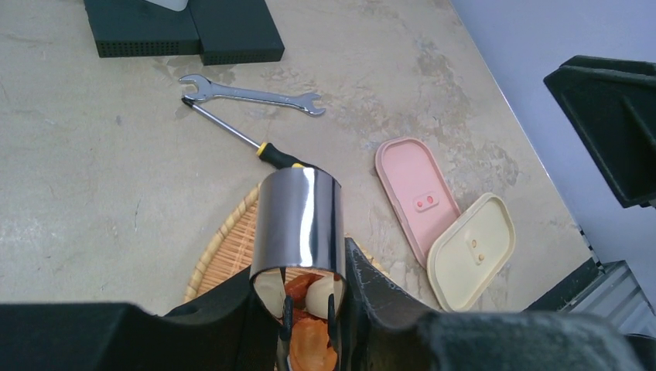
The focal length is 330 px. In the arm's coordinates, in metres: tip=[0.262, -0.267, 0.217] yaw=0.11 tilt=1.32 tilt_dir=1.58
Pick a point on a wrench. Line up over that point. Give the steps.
Wrench: pixel (210, 90)
Going straight down, the gripper lands at: (241, 299)
Offset right in the picture ≈ -0.063 m
Offset up in the picture ≈ 0.220 m
Picture right, in the arm's axes = (cos(yaw), sin(yaw)) = (cos(0.11), sin(0.11)) = (0.994, 0.110)
Picture up, in the arm's axes = (-sin(yaw), cos(yaw)) = (-0.110, 0.994)
Move = offset right × picture right + offset up × picture up = -0.063 × (0.994, 0.110) + 0.220 × (-0.110, 0.994) = (-0.087, 0.212) m
New position = tip + move = (0.262, -0.267) + (-0.087, 0.212) = (0.175, -0.055) m
Length of the move = √((-0.087)² + 0.212²) = 0.229 m
Lined up before the move (within 0.02 m)? 0.229 ≥ 0.02, so no
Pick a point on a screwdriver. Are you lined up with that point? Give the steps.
Screwdriver: pixel (269, 154)
Going straight down, the gripper lands at: (241, 299)
Offset right in the picture ≈ 0.008 m
Offset up in the picture ≈ 0.149 m
Picture right, in the arm's axes = (cos(yaw), sin(yaw)) = (cos(0.11), sin(0.11)) = (0.994, 0.110)
Picture up, in the arm's axes = (-sin(yaw), cos(yaw)) = (-0.110, 0.994)
Move = offset right × picture right + offset up × picture up = 0.008 × (0.994, 0.110) + 0.149 × (-0.110, 0.994) = (-0.008, 0.149) m
New position = tip + move = (0.262, -0.267) + (-0.008, 0.149) = (0.254, -0.118) m
Length of the move = √((-0.008)² + 0.149²) = 0.149 m
Lined up (within 0.02 m)? 0.149 ≥ 0.02, so no
